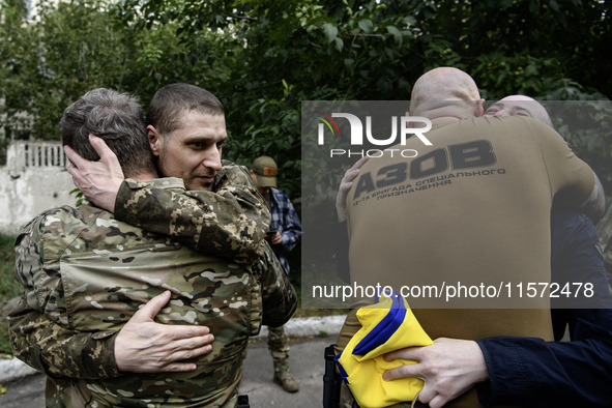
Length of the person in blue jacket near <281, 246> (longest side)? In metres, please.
about 1.62 m

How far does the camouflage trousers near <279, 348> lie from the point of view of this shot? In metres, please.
about 4.23 m

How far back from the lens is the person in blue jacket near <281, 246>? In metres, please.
about 4.34 m

